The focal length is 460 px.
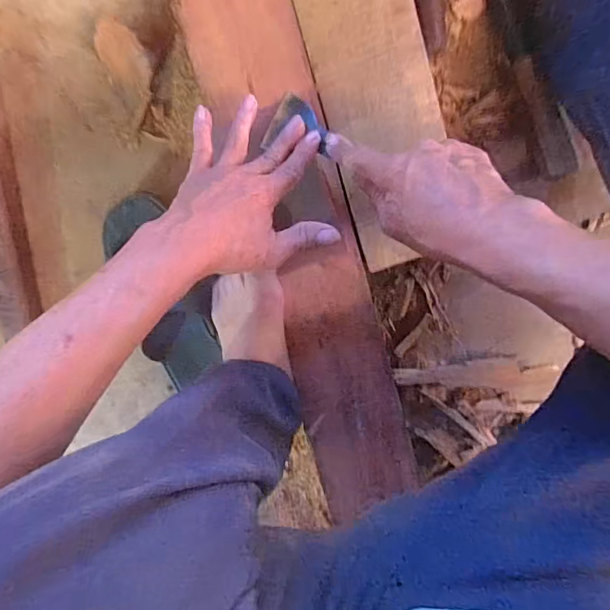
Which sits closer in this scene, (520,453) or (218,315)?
(520,453)

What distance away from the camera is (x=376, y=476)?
49.6 centimetres

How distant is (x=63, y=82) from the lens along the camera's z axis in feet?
1.578

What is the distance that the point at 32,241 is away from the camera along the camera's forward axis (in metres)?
0.519

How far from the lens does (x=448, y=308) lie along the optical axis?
530 millimetres

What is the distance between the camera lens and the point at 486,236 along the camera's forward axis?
296mm

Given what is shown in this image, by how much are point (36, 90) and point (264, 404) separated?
1.426 ft

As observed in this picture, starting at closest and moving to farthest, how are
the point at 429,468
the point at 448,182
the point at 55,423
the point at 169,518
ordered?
1. the point at 169,518
2. the point at 55,423
3. the point at 448,182
4. the point at 429,468

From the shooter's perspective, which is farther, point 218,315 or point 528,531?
point 218,315

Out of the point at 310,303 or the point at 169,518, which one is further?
the point at 310,303

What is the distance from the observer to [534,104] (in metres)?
0.446

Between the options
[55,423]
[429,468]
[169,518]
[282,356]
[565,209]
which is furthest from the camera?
[429,468]

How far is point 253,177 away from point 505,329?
0.341 metres

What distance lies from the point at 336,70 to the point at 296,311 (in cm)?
22.6

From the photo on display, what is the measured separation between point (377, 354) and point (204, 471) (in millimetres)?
236

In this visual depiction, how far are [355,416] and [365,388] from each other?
0.032m

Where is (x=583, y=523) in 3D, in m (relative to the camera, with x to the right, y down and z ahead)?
(0.200, 0.156, 0.364)

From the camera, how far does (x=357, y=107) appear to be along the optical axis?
404mm

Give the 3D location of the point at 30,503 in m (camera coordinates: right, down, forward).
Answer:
(-0.106, 0.076, 0.177)

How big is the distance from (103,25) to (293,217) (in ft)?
0.968

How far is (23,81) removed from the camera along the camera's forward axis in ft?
1.573

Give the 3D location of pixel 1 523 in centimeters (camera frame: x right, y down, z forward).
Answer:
(-10.9, 7.8, 16.4)

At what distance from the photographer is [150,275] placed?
0.287 meters
